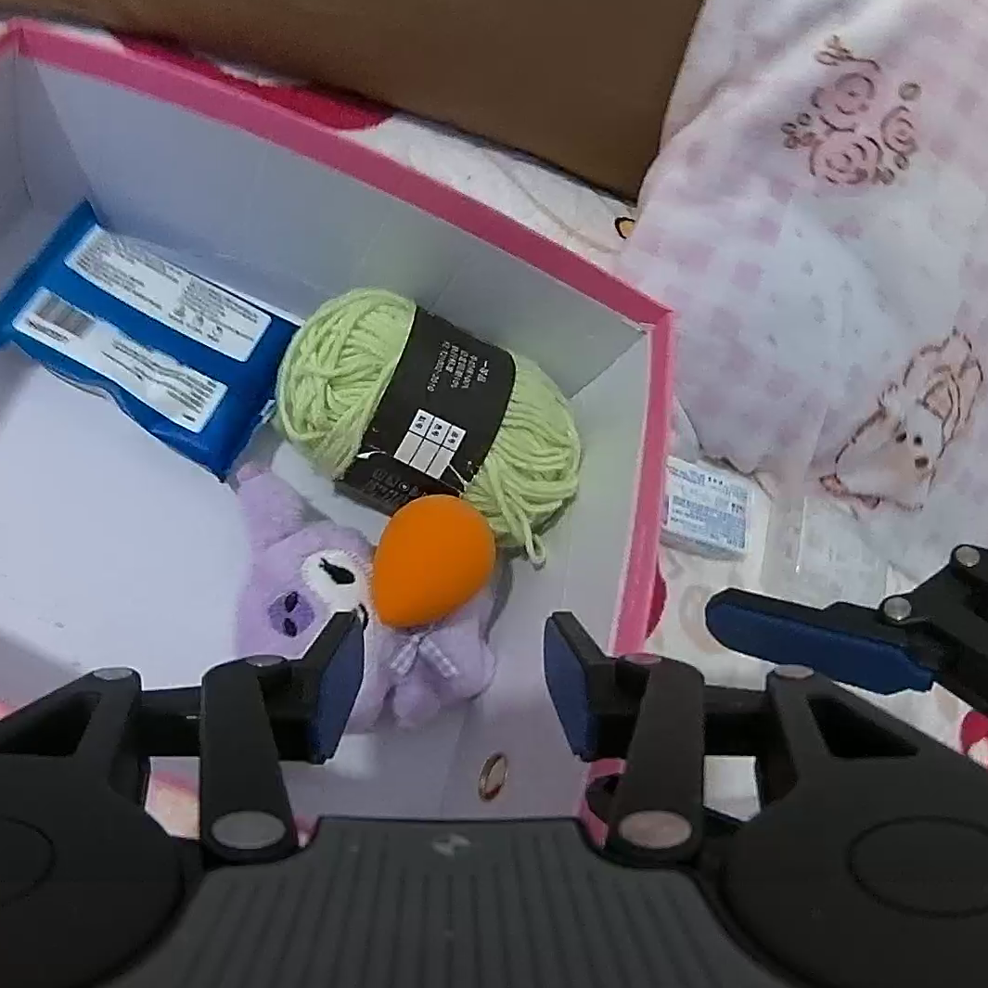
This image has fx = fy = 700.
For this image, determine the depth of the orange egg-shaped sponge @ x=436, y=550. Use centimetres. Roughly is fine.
Maybe 23 centimetres.
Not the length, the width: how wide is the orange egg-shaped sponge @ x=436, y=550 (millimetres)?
Around 42 millimetres across.
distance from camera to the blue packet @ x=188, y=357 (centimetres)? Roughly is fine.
26 centimetres, roughly.
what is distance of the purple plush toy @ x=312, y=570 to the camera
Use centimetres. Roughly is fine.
About 23 centimetres from the camera.
